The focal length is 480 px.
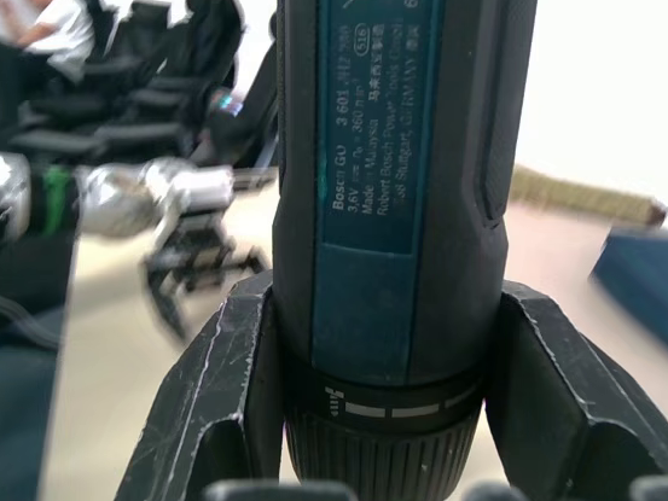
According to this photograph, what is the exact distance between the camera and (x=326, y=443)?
3.09 inches

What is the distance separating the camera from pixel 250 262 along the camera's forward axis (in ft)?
1.411

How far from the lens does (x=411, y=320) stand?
6.5 cm

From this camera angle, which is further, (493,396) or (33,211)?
(33,211)

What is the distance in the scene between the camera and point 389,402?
0.071 metres

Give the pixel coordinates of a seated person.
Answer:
(44, 25)

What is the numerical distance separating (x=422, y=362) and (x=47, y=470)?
0.949 ft

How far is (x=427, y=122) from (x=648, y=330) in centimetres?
46.8

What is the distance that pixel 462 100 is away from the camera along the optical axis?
56 millimetres

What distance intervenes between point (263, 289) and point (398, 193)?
1.23 inches

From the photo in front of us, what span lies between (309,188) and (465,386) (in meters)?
0.039

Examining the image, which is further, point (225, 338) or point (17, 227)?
point (17, 227)

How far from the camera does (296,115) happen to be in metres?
0.061

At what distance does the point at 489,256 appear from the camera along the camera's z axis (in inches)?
2.56

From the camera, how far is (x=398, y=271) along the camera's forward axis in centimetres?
6.3

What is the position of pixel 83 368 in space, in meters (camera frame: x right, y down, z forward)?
(-0.178, 0.084, 0.346)

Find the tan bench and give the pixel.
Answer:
(140, 380)

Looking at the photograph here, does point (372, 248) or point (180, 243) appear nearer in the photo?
point (372, 248)

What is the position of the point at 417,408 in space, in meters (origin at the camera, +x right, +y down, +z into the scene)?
(0.012, 0.024, 0.071)
